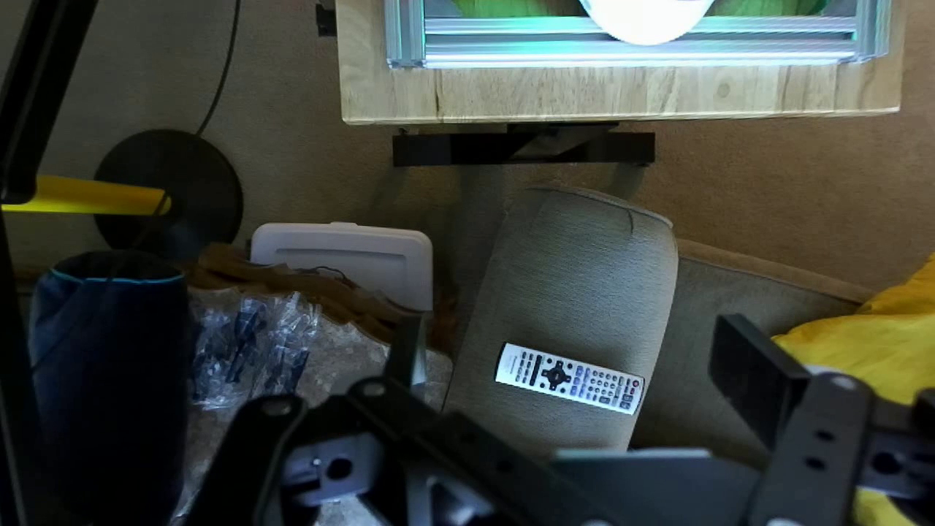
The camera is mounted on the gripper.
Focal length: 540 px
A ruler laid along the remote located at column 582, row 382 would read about 8 inches.
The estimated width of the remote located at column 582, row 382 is 2 inches.
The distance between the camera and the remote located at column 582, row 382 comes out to 28 inches.
